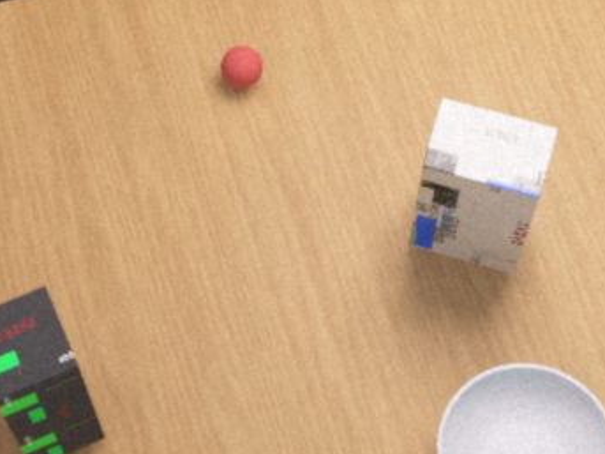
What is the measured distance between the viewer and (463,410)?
4.643ft

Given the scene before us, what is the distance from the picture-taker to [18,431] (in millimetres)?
1312

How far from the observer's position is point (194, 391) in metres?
1.44

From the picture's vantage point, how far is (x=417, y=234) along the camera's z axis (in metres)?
1.47

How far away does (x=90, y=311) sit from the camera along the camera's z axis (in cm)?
147.0

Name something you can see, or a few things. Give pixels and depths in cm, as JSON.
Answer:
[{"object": "box", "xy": [480, 184], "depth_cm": 133.7}, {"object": "bowl", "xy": [528, 453], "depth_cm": 142.1}, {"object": "ball", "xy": [242, 66], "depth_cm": 152.2}]

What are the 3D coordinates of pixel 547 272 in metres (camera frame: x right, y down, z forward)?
(0.218, 0.041, 1.487)

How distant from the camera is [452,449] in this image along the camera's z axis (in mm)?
1405

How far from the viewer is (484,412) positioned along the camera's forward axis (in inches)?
56.18

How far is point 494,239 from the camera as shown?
142.8cm
